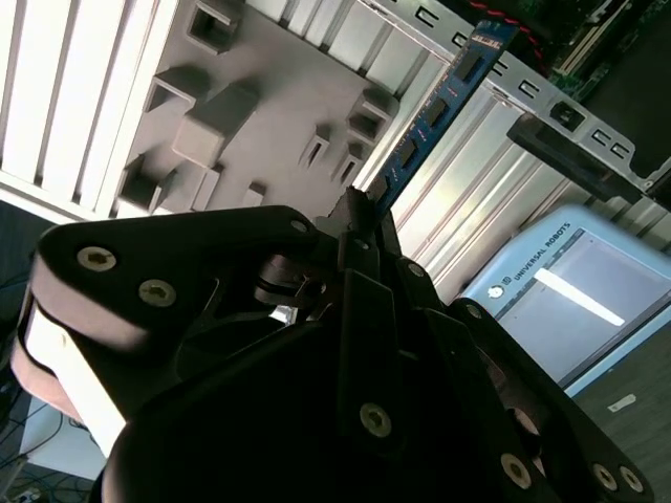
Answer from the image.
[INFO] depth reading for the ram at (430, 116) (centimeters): 15
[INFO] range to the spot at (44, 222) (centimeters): 137
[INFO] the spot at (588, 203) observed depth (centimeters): 44
